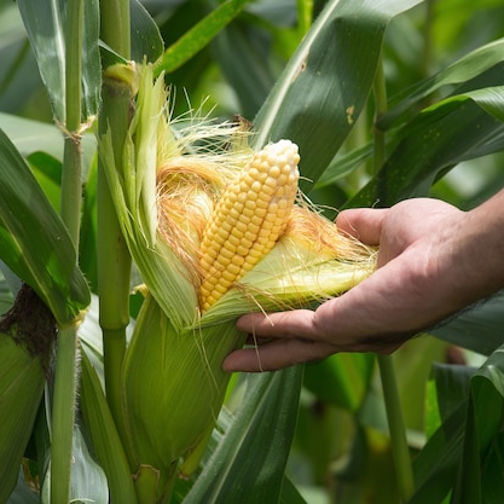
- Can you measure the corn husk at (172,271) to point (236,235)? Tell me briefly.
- The distance from the corn husk at (172,271) to point (236,235) is 2.0 inches.
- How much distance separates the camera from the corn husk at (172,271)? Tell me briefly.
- The estimated depth of the corn husk at (172,271) from the camera is 41.7 inches.
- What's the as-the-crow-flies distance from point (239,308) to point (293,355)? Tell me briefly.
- Point (293,355) lies at a distance from point (239,308) of about 2.0 inches.
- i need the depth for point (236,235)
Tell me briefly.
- The depth of point (236,235) is 41.6 inches.
